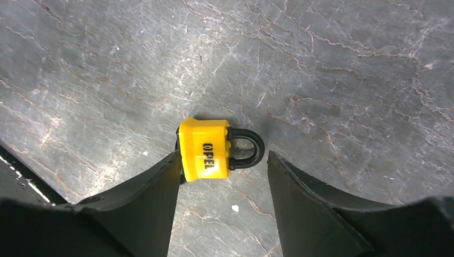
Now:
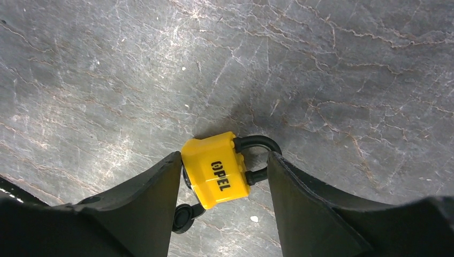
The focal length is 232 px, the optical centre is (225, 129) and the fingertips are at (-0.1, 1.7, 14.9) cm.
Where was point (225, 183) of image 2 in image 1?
[211, 163]
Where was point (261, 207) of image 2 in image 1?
[242, 196]
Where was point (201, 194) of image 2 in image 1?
[187, 166]
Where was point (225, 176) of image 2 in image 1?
[212, 158]
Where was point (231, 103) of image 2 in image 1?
[225, 93]
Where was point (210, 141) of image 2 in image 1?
[207, 124]
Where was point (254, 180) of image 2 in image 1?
[235, 166]
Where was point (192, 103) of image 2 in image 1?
[191, 90]
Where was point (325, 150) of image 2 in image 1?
[302, 142]
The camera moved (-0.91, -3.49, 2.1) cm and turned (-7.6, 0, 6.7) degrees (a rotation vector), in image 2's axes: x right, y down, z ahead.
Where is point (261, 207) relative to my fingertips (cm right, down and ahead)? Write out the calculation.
Same point in image 1: (242, 196)
Lens distortion: small
Without the rotation = (242, 196) rotated by (7.6, 0, -6.7) degrees = (247, 161)
Shift in y = 161 - 207 = -46 px
Pixels from centre = 161 - 129 = 32 px
Depth = (focal length * move down - pixels from centre * move ahead) / shift = (232 * (-3.49) - 32 * 2.1) / (-46) = (-809.68 - 67.2) / (-46) = -876.88 / (-46) = 19.1 cm
Right of the camera = (x - centre x) * depth / focal length = (261 - 225) * 19.1 / 232 = 3.0 cm
Down from the camera = (y - centre y) * depth / focal length = (207 - 129) * 19.1 / 232 = 6.4 cm
From the fingertips = (right, down, depth) - fingertips = (3.0, 6.4, 19.1) - (-0.1, 1.7, 14.9) = (3.1, 4.7, 4.2) cm
Between the fingers? no
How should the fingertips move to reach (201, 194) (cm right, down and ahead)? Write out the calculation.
Same point in image 1: (187, 166)
Lens distortion: small
Without the rotation = (187, 166) rotated by (7.6, 0, -6.7) degrees = (190, 139)
Shift in y = 139 - 194 = -55 px
Pixels from centre = 139 - 129 = 10 px
Depth = (focal length * move down - pixels from centre * move ahead) / shift = (232 * (-3.49) - 10 * 2.1) / (-55) = (-809.68 - 21) / (-55) = -830.68 / (-55) = 15.1 cm
Right of the camera = (x - centre x) * depth / focal length = (201 - 225) * 15.1 / 232 = -1.6 cm
Down from the camera = (y - centre y) * depth / focal length = (194 - 129) * 15.1 / 232 = 4.2 cm
From the fingertips = (right, down, depth) - fingertips = (-1.6, 4.2, 15.1) - (-0.1, 1.7, 14.9) = (-1.5, 2.5, 0.2) cm
Between the fingers? maybe
